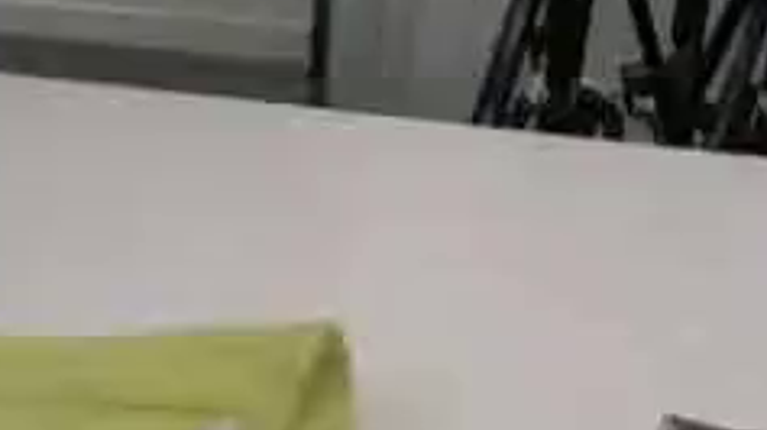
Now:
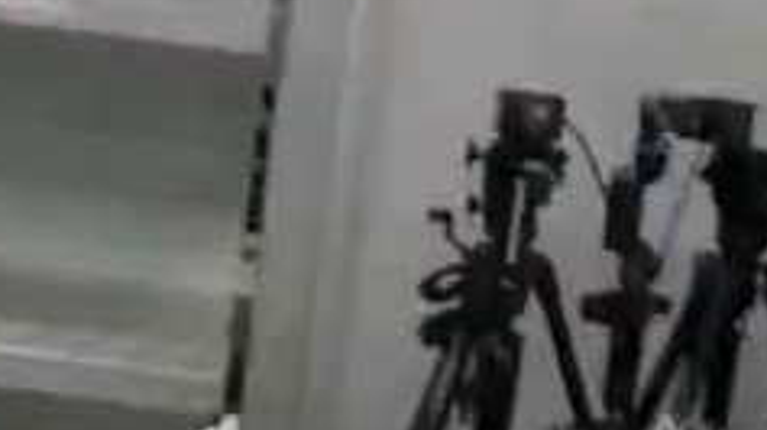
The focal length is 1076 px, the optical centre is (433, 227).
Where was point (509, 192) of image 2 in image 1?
out of view
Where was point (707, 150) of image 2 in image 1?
out of view
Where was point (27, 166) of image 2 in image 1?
out of view
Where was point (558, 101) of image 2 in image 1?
out of view
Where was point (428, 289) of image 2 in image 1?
out of view
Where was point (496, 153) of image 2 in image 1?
out of view
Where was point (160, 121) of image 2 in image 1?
out of view
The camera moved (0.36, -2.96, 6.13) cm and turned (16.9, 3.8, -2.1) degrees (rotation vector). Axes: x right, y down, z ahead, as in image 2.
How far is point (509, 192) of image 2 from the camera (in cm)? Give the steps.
Match in image 1: out of view, so can't triangulate
Depth ≈ 115.8 cm
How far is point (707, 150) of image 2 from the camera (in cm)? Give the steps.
Match in image 1: out of view, so can't triangulate
Depth ≈ 126.2 cm
